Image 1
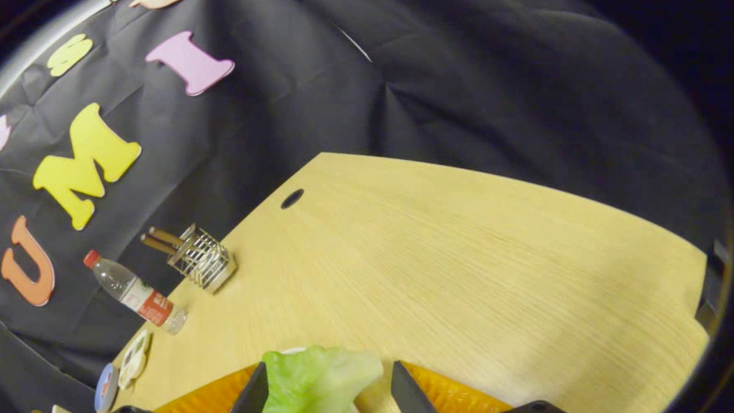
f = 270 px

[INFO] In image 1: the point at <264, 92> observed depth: 0.689m
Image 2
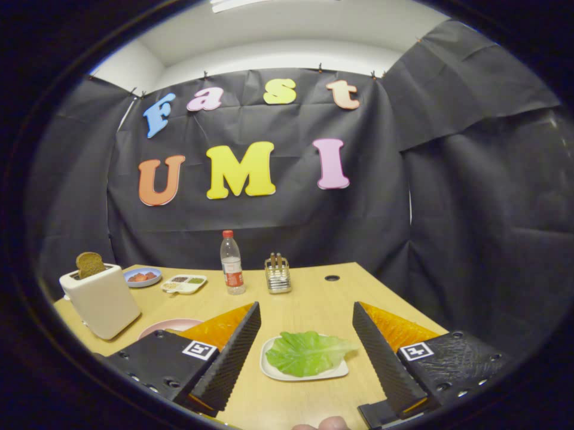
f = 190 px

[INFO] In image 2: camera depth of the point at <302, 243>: 0.963m
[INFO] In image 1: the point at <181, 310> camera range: 0.364m
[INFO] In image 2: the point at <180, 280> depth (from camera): 0.623m
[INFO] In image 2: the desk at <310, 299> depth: 0.483m
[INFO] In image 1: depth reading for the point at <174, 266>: 0.336m
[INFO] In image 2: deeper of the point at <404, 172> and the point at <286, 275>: The point at <404, 172>
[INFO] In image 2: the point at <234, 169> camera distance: 0.948m
